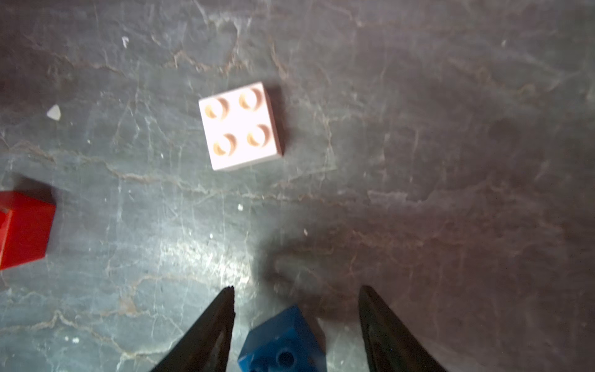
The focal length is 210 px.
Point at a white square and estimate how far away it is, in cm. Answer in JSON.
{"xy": [236, 112], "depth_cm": 9.9}
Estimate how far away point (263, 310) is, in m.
0.117
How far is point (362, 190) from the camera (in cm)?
11.3
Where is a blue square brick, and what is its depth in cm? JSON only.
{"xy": [282, 346], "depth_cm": 9.7}
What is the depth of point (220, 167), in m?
0.100
